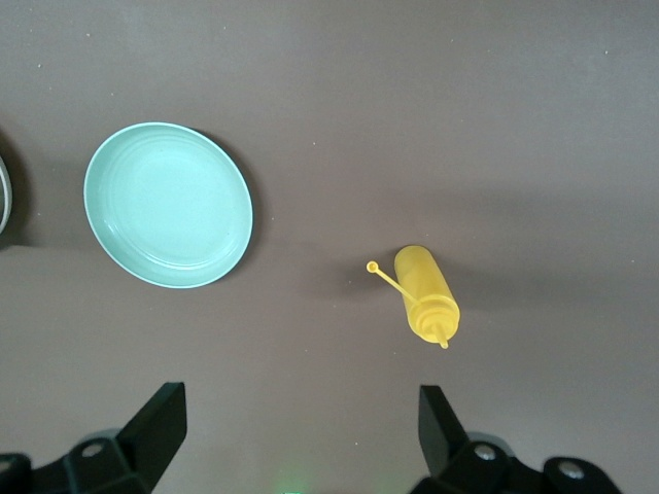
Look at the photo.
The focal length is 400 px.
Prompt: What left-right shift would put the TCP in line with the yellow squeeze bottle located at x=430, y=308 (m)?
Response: 0.101 m right, more or less.

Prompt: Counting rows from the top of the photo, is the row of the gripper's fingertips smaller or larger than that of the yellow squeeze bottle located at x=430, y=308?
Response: The row number is larger for the gripper's fingertips.

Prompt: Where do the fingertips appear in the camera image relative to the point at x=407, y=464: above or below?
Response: The fingertips appear above the point at x=407, y=464 in the camera image.

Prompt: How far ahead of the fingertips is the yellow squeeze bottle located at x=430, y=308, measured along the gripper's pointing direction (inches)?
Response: The yellow squeeze bottle located at x=430, y=308: 7.5 in.

